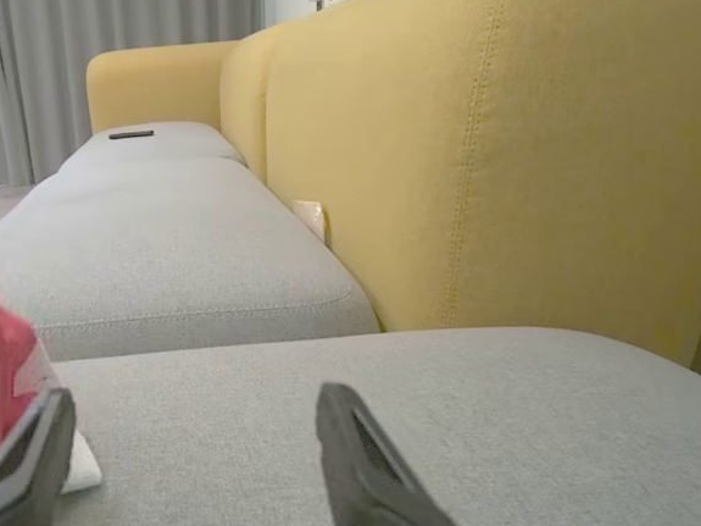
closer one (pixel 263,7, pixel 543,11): Pixel 543,11.
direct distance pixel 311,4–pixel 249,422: 2368 millimetres.
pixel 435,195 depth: 647 millimetres.
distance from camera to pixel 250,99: 1829 millimetres.
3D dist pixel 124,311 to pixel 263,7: 3160 millimetres.
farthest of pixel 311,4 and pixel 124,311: Pixel 311,4.
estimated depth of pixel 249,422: 339 millimetres.
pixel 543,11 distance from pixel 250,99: 1345 millimetres.
